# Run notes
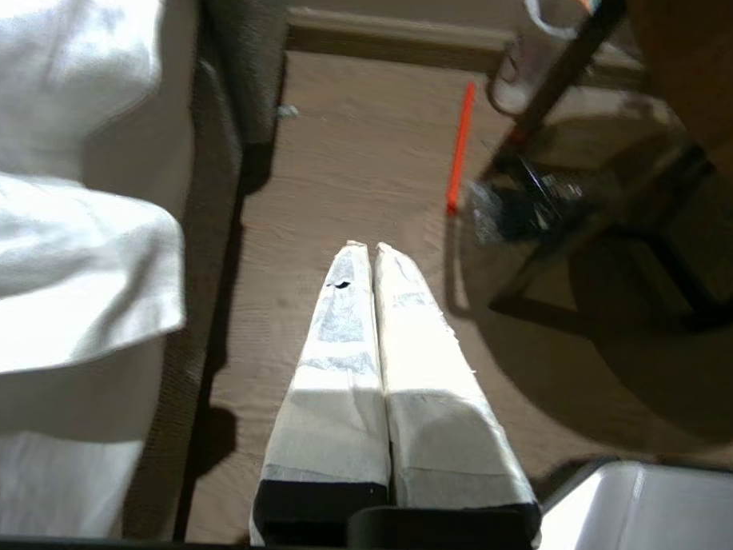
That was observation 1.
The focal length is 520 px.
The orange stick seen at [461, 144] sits 82.1 cm from the camera.
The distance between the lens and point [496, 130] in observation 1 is 83.9 cm.
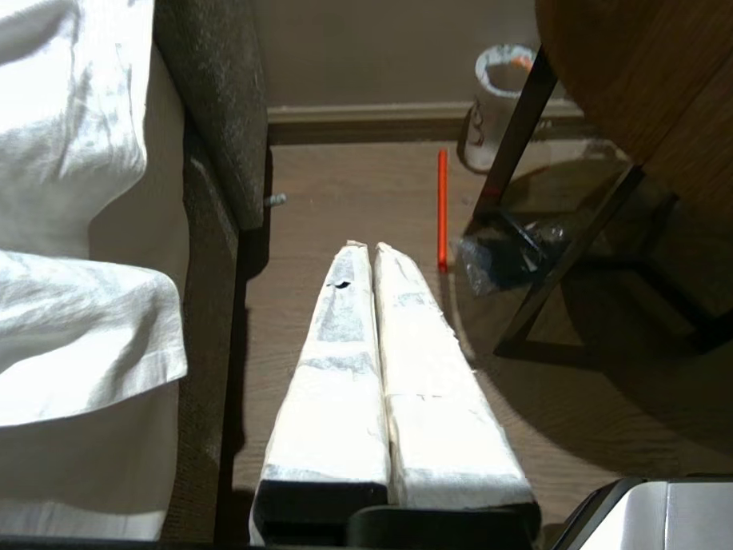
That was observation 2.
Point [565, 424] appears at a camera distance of 71.9 cm.
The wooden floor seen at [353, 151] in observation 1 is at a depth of 80.3 cm.
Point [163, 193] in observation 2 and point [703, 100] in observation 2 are 35.6 cm apart.
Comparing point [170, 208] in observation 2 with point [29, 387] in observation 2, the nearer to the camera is point [29, 387] in observation 2.
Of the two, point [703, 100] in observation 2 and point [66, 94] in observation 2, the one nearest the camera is point [66, 94] in observation 2.
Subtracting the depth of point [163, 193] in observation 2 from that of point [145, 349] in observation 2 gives -17.2 cm.
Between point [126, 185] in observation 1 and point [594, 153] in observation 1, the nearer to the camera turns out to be point [126, 185] in observation 1.
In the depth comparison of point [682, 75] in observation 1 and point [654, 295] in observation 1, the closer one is point [682, 75] in observation 1.
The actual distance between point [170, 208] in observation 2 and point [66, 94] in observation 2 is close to 19.6 cm.
